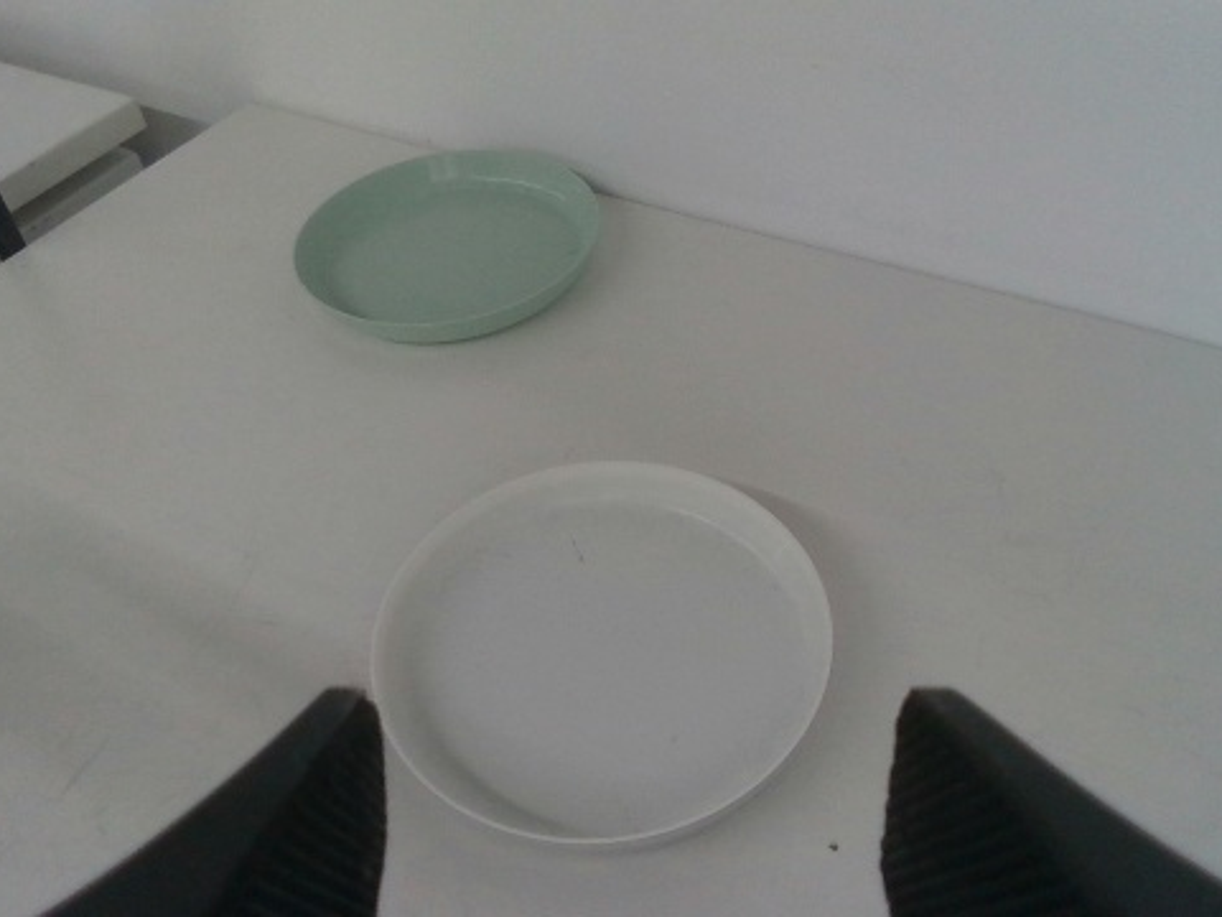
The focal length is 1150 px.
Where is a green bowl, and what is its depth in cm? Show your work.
Location: (444, 245)
Opposite edges: (296, 264), (597, 230)
Size in the image = √((597 − 296)² + (264 − 230)²) = 303 px
Physical size ≈ 18.1 cm
Distance from the camera = focal length × physical size / size in the image = 1150 × 18.1 / 303 = 68.7 cm
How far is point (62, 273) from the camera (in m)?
0.745
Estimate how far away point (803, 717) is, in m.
0.436
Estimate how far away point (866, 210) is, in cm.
64.7
